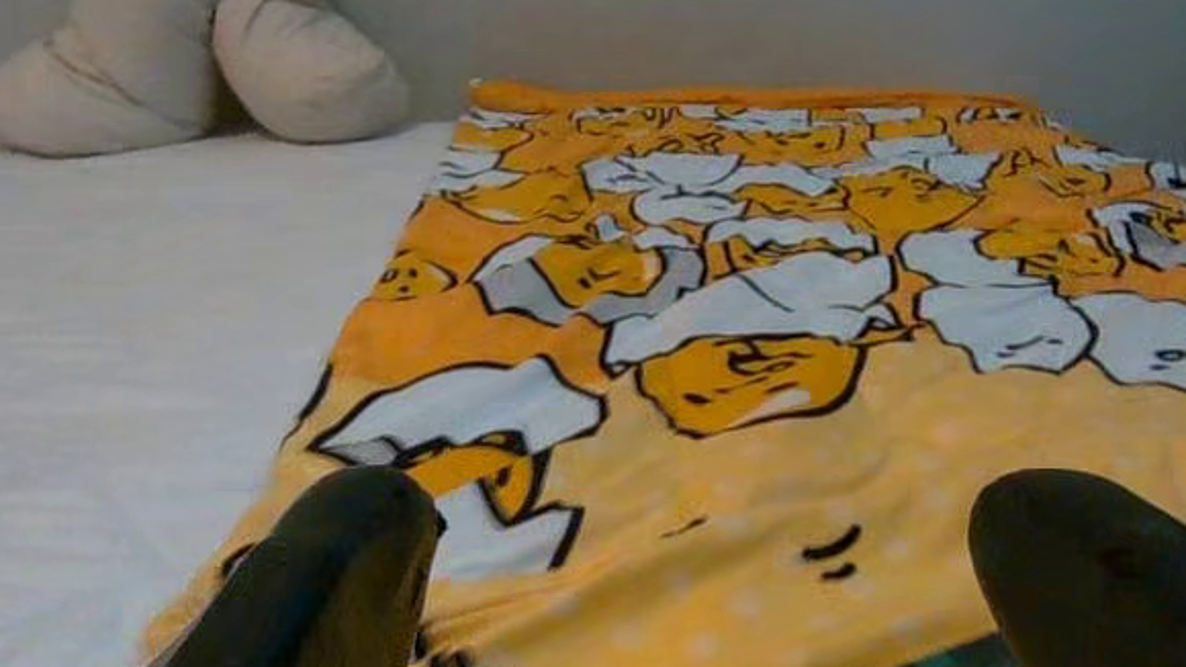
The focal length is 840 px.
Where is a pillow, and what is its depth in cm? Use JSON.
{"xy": [311, 78], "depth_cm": 95.2}
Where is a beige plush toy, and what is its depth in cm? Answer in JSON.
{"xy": [162, 17], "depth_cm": 95.1}
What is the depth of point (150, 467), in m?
0.408
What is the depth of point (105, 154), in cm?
96.6
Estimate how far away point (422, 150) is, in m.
0.963
